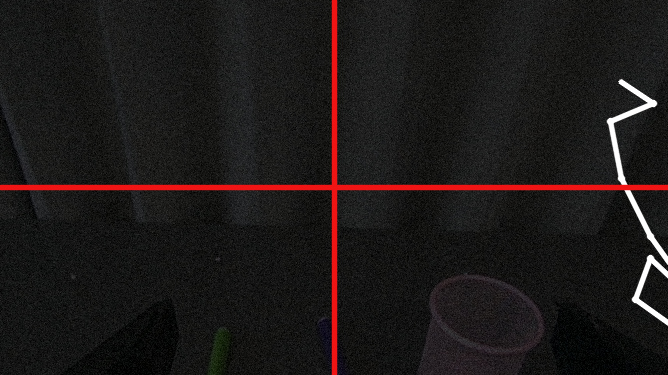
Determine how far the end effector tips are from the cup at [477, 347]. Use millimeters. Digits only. 273
